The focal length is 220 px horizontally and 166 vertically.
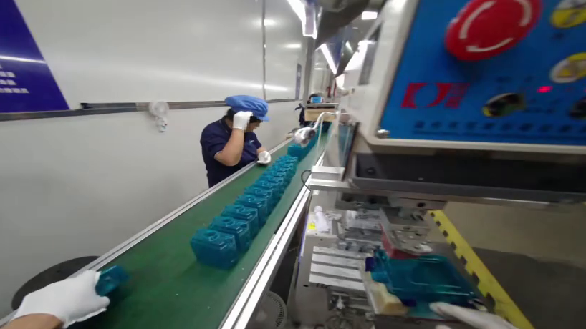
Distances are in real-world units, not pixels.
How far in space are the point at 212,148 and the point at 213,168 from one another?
22.7 cm

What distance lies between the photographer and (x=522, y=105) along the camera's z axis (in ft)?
0.58

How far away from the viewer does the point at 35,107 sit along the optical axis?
1.07 metres

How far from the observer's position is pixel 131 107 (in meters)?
1.55

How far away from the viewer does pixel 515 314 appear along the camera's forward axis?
3.986 feet

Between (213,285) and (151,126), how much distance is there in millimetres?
1565

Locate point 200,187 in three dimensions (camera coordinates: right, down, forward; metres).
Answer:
(-0.904, 0.293, 2.087)

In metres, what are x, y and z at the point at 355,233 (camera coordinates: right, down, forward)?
(0.163, 0.241, 0.567)

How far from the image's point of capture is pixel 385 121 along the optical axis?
19.3 cm

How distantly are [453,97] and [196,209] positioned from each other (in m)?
0.83

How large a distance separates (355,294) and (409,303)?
147 millimetres

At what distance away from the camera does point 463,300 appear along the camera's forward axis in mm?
331

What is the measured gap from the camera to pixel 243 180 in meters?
1.16

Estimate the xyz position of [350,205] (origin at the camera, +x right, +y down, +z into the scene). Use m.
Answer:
(0.129, 0.126, 0.505)

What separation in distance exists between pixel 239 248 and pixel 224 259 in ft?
0.17

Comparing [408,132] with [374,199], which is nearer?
[408,132]

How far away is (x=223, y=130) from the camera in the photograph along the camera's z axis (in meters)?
1.29

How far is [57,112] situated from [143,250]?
1212 millimetres

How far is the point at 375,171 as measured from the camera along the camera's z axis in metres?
0.26
